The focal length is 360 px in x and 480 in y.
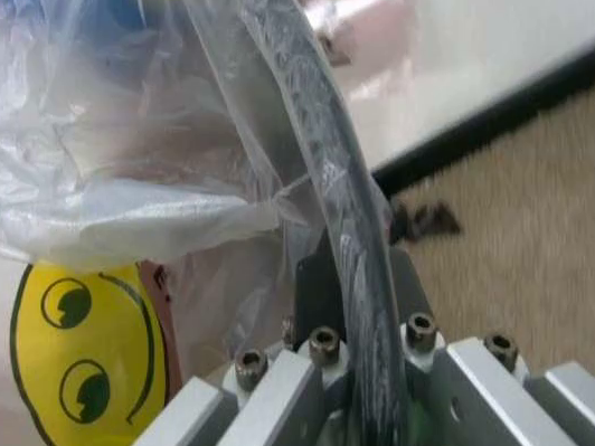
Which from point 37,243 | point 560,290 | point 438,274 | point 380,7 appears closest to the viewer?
point 37,243

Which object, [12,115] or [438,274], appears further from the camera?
[438,274]

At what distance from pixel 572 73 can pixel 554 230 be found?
0.15m

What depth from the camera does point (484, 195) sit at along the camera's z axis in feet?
1.50

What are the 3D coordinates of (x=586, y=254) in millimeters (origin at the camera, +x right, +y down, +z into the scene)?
(305, 25, 373)

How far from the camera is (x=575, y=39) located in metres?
0.41

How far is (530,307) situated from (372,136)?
235 millimetres

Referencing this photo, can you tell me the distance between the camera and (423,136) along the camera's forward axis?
0.48 m

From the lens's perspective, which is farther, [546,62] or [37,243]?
[546,62]

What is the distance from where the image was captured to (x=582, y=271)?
0.37 meters

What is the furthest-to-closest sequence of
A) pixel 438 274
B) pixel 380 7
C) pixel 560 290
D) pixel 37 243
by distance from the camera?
1. pixel 438 274
2. pixel 560 290
3. pixel 380 7
4. pixel 37 243

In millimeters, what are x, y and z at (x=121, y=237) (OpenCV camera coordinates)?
(-71, 4, 147)

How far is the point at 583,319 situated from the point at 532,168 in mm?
150

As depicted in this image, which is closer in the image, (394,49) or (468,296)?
(394,49)

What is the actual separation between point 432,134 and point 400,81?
172 mm

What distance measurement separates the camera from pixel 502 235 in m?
0.43

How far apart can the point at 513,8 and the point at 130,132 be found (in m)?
0.40

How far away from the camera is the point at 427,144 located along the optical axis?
0.48m

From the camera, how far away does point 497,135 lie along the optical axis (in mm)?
472

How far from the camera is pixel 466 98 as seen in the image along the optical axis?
0.44 m

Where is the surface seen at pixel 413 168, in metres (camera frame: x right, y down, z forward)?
(0.160, -0.057, 0.502)

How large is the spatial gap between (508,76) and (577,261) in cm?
17.6

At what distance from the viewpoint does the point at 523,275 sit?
0.40 metres
